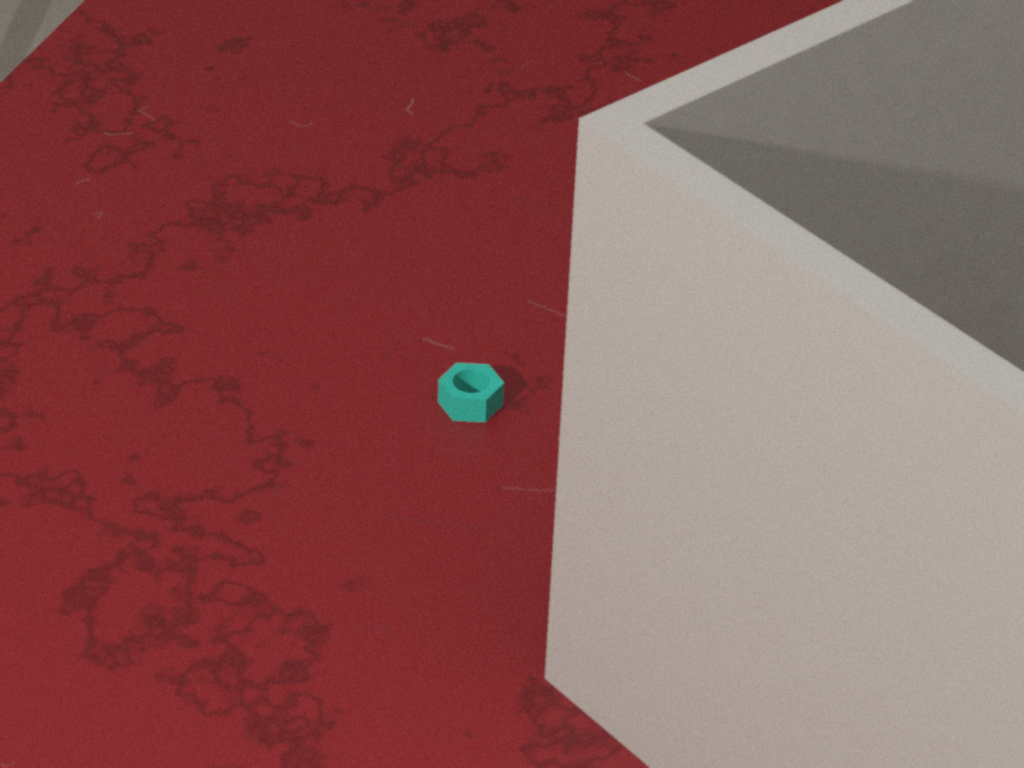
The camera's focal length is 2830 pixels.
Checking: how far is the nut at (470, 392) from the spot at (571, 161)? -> 12.3 cm
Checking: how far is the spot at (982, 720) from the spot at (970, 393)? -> 7.8 cm
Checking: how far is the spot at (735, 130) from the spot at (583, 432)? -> 8.0 cm
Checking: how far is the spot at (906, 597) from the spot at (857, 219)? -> 13.1 cm
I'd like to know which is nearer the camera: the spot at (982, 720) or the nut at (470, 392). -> the spot at (982, 720)
